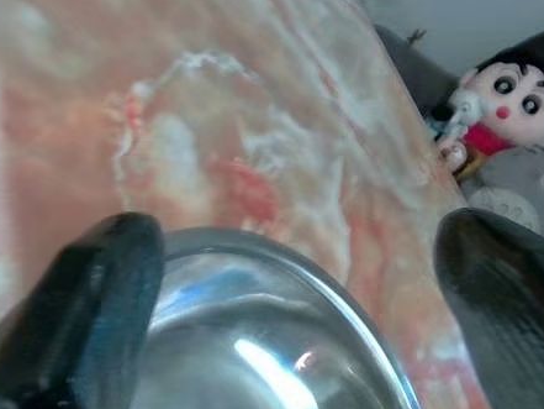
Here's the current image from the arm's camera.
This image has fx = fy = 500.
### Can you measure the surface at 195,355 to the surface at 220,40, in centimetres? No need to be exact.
Roughly 22 centimetres.

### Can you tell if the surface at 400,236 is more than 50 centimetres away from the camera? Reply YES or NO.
NO.

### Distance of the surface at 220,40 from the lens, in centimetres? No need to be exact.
Roughly 33 centimetres.

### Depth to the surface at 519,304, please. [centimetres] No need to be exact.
Roughly 8 centimetres.

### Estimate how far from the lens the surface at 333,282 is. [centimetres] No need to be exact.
Roughly 20 centimetres.

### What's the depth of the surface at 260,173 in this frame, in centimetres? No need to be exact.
Roughly 29 centimetres.

